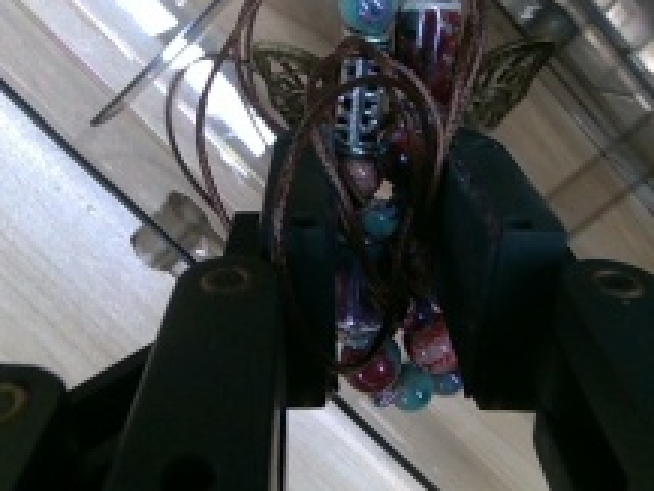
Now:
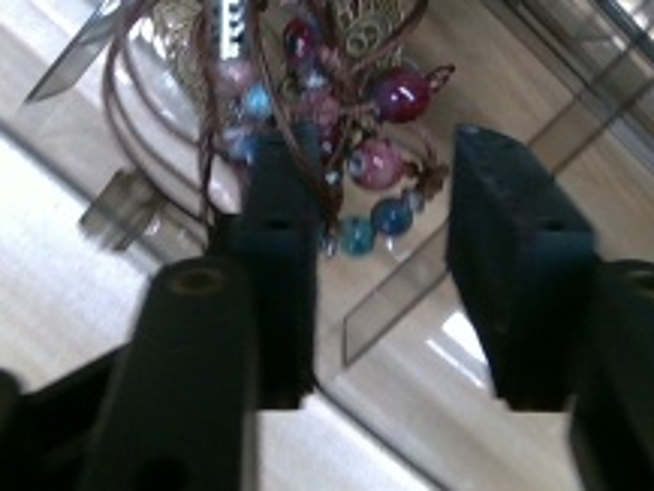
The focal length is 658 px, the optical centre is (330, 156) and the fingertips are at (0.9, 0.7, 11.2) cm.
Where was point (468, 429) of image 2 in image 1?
[462, 441]
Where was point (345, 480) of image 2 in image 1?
[342, 483]
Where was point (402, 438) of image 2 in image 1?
[400, 446]
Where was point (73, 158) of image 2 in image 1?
[130, 177]
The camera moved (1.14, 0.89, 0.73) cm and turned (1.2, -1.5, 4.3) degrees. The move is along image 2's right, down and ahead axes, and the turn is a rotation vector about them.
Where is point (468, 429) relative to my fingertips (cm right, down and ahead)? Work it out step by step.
Match in image 1: (462, 441)
Lens distortion: small
With the camera's turn undone = (462, 441) rotated by (-1.2, 1.5, -4.3) degrees = (503, 448)
Parallax in x = 503 − 468 = 35 px
Pixels from centre = 503 − 330 = 173 px
Depth = (focal length × move right − pixels from centre × move ahead) / parallax = (658 × 1.14 − 173 × 0.73) / 35 = (750.12 − 126.29) / 35 = 623.83 / 35 = 17.8 cm
Right of the camera = (x − centre x) × depth / focal length = (468 − 330) × 17.8 / 658 = 3.7 cm
Down from the camera = (y − centre y) × depth / focal length = (429 − 156) × 17.8 / 658 = 7.4 cm
From the fingertips = (right, down, depth) − fingertips = (3.7, 7.4, 17.8) − (0.9, 0.7, 11.2) = (2.8, 6.7, 6.6) cm
Is that point where the fingertips would close? no
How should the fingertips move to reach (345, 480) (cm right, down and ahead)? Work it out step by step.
Match in image 1: (342, 483)
Lens distortion: small
With the camera's turn undone = (342, 483) rotated by (-1.2, 1.5, -4.3) degrees = (385, 498)
Parallax in x = 385 − 345 = 40 px
Pixels from centre = 385 − 330 = 55 px
Depth = (focal length × move right − pixels from centre × move ahead) / parallax = (658 × 1.14 − 55 × 0.73) / 40 = (750.12 − 40.15) / 40 = 709.97 / 40 = 17.7 cm
Right of the camera = (x − centre x) × depth / focal length = (345 − 330) × 17.7 / 658 = 0.4 cm
Down from the camera = (y − centre y) × depth / focal length = (480 − 156) × 17.7 / 658 = 8.7 cm
From the fingertips = (right, down, depth) − fingertips = (0.4, 8.7, 17.7) − (0.9, 0.7, 11.2) = (-0.5, 8.0, 6.5) cm
Is that point where the fingertips would close? no
